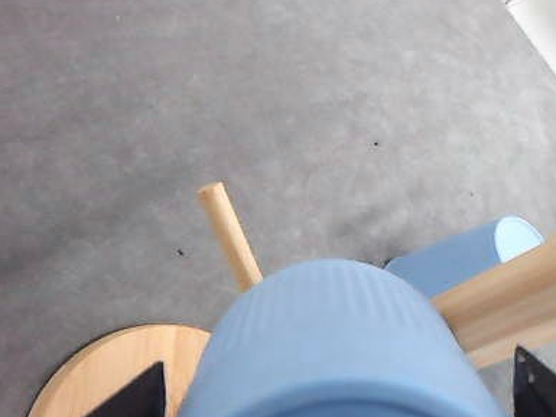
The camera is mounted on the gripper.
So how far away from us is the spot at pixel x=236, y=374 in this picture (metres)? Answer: Depth: 0.088 metres.
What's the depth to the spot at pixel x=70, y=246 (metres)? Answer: Roughly 0.391 metres.
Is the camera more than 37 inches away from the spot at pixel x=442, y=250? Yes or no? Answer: No
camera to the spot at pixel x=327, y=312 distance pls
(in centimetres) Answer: Its depth is about 10.0 centimetres.
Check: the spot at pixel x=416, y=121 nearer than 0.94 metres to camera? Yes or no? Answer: Yes
